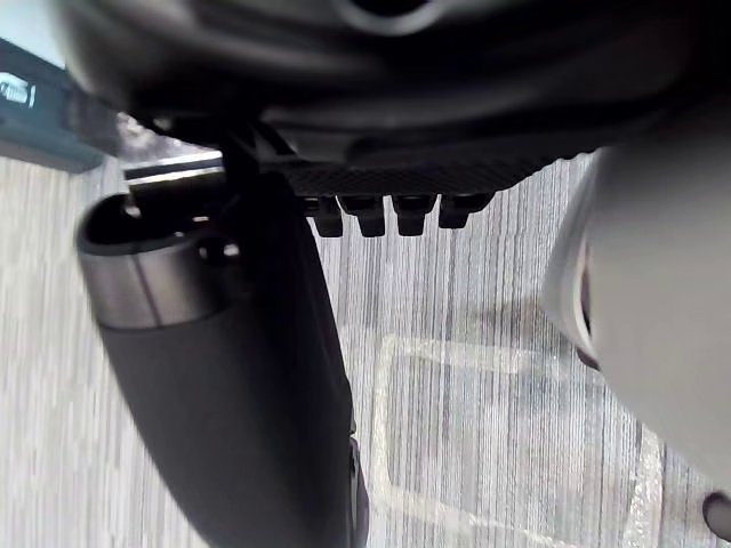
Checking: how far is the surface at column 559, row 475 from my camera right now? (Unit: metres) A rough figure will do. Leave out the unit. 0.51
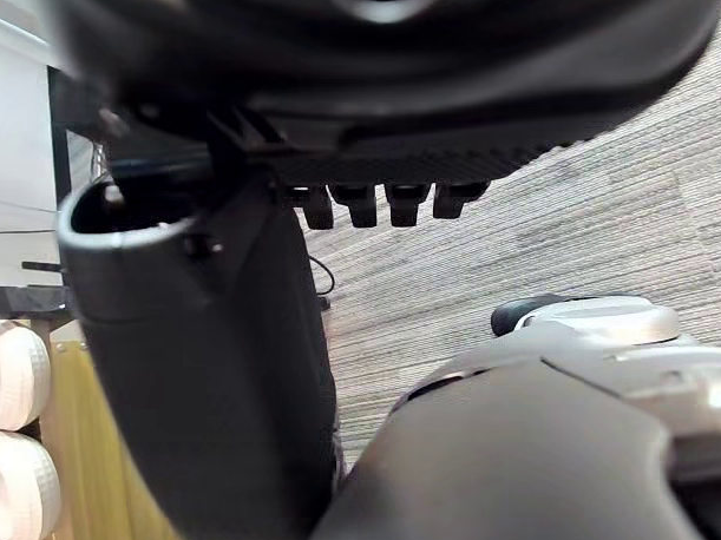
Checking: how far is the surface at column 76, row 363 from my camera right now? (Unit: metres) A rough figure will do. Leave out the unit. 0.32
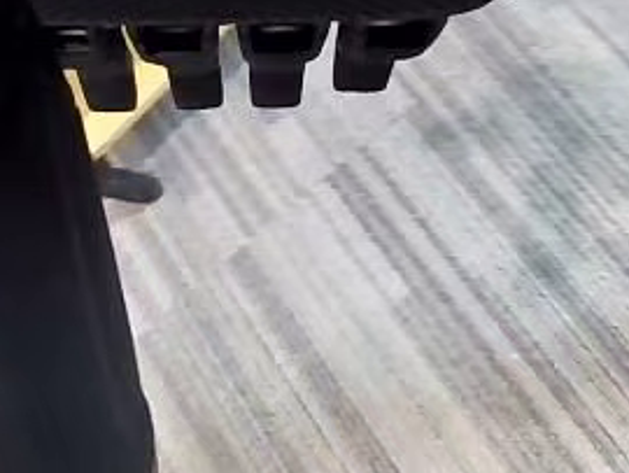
Checking: how far is the surface at column 306, row 227 from my camera right now? (Unit: metres) A rough figure will do. Leave out the unit. 0.66
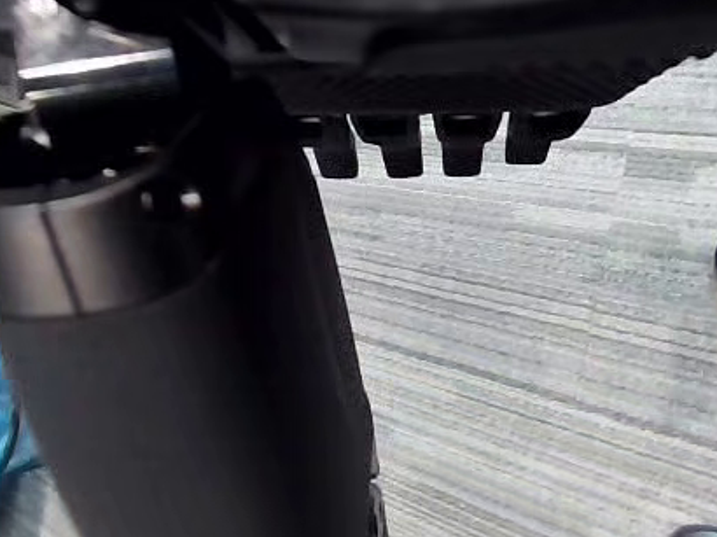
Checking: how far is the surface at column 616, row 165 from my camera right now? (Unit: metres) A rough figure will do. Leave out the unit. 0.54
